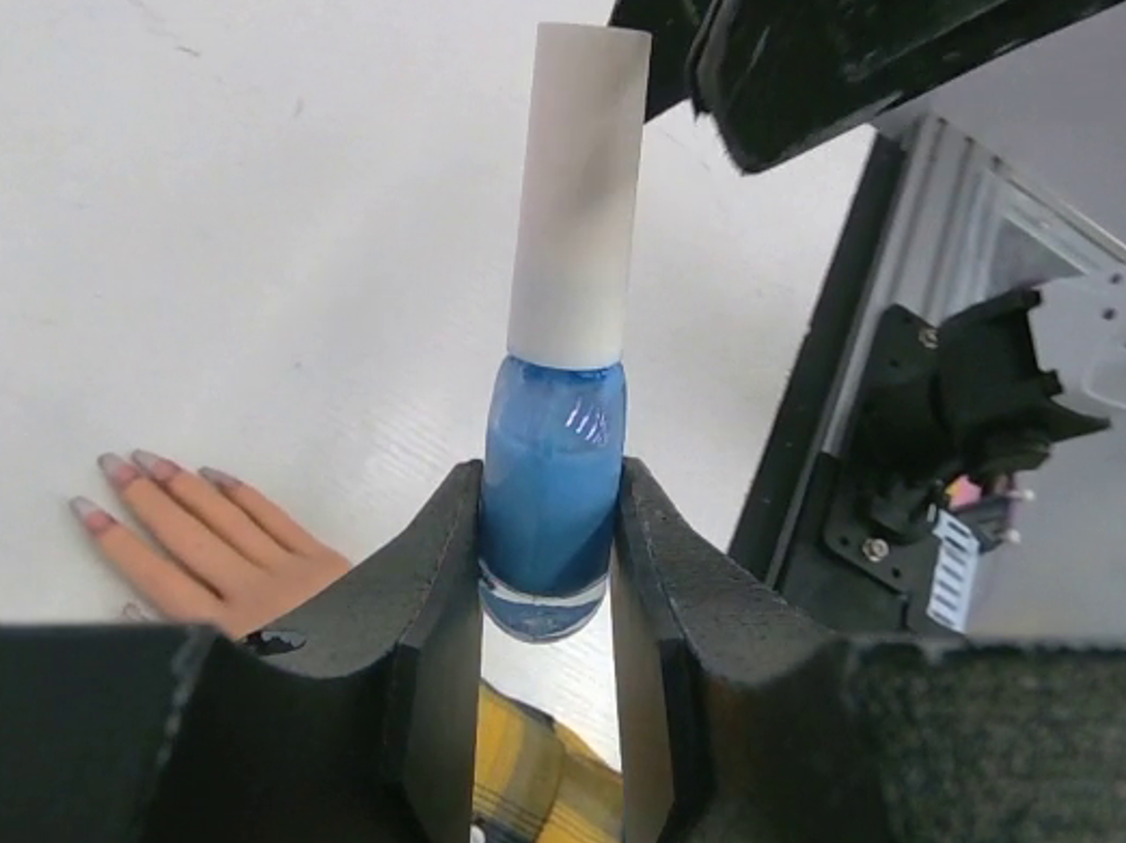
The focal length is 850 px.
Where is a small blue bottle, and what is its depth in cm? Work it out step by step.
Location: (557, 421)
Opposite edges: (532, 641), (601, 26)
Size in pixels = sqrt((601 - 532)^2 + (641 - 26)^2) = 619 px
Physical size ≈ 8.7 cm
Depth = focal length * physical size / size in pixels = 850 * 8.7 / 619 = 11.9 cm
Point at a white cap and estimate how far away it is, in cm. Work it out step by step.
Location: (566, 324)
Opposite edges: (562, 366), (595, 27)
Size in pixels = sqrt((595 - 562)^2 + (366 - 27)^2) = 341 px
Physical size ≈ 4.3 cm
Depth = focal length * physical size / size in pixels = 850 * 4.3 / 341 = 10.7 cm
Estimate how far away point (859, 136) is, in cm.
65.9
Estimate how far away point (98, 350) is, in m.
0.405
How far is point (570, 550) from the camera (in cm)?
12.2
